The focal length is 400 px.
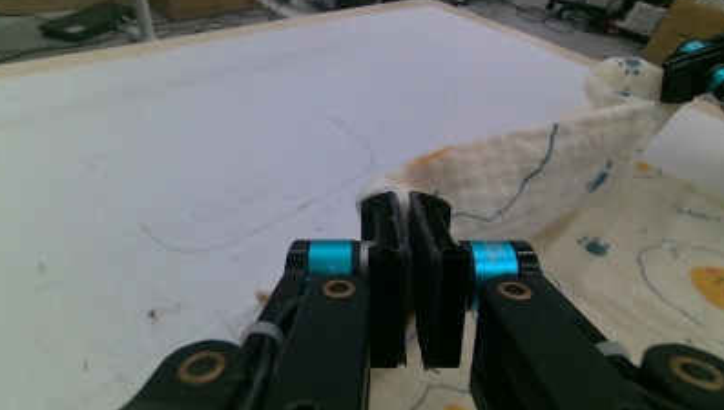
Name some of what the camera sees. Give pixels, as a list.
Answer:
- cloth [526, 163]

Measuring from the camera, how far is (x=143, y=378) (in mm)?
144

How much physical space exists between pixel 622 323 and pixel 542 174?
0.082 meters

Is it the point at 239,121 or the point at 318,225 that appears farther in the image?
the point at 239,121

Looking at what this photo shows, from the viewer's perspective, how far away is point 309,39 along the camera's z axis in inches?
16.01

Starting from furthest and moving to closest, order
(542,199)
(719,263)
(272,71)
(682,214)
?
(272,71)
(682,214)
(719,263)
(542,199)

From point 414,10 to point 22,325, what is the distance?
1.737 feet

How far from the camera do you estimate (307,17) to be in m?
0.497

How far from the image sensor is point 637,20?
2.831 meters

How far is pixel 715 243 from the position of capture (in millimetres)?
241

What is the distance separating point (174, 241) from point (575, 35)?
3.314 meters

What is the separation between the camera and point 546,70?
423mm

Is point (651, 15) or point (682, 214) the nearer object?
point (682, 214)

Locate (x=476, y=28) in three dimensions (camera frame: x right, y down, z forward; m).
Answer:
(0.147, -0.227, 0.506)

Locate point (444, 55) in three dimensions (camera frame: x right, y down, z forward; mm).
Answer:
(87, -159, 420)

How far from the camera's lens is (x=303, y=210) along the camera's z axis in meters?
0.219

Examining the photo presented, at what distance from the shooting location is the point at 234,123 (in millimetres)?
275

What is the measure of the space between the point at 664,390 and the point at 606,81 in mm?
235
